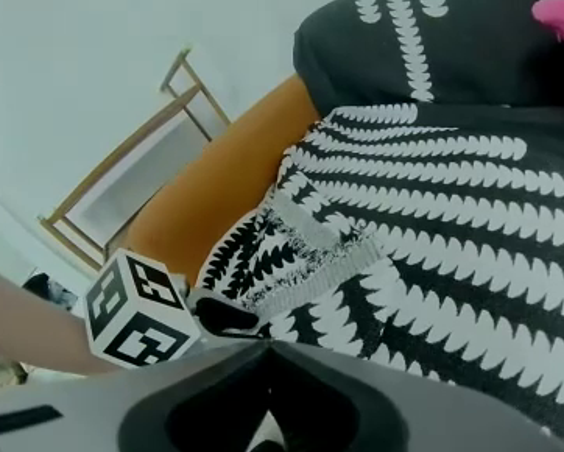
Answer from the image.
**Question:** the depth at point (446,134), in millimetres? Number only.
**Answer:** 334

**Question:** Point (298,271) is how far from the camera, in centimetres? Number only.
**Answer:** 30.6

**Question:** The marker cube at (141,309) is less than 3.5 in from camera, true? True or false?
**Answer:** false

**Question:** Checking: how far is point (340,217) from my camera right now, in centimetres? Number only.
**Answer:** 31.1

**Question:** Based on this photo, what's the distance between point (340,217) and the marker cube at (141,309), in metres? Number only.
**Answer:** 0.253

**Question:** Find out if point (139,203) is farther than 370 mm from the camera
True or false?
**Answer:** true

